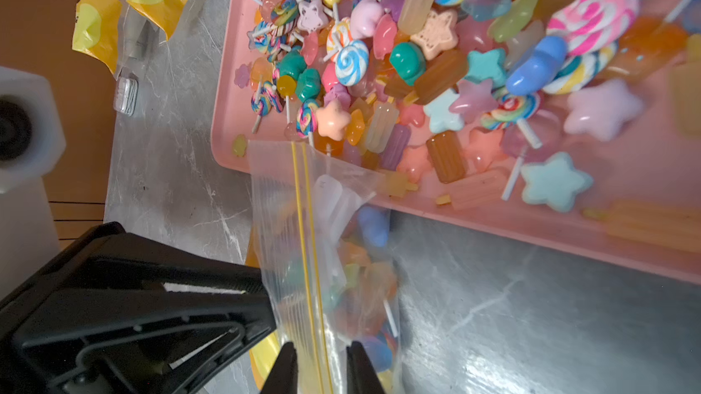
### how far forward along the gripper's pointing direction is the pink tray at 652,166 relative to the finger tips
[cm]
Depth-wise, along the approach, the pink tray at 652,166 lies in front of the fingers by 4.3 cm.

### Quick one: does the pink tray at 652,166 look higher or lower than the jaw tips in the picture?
The pink tray at 652,166 is higher in the picture.

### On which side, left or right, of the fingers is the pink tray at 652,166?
With respect to the fingers, the pink tray at 652,166 is located on the right.

